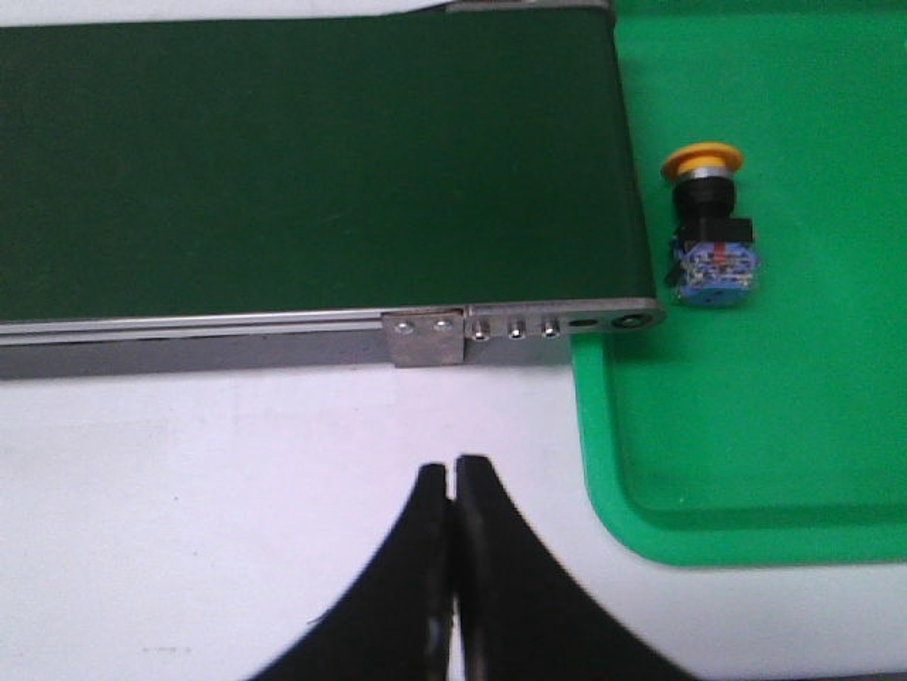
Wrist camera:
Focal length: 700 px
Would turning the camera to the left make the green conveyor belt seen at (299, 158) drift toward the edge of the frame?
no
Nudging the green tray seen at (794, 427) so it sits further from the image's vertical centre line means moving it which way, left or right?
right
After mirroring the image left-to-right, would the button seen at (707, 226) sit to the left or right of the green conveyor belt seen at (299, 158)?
left
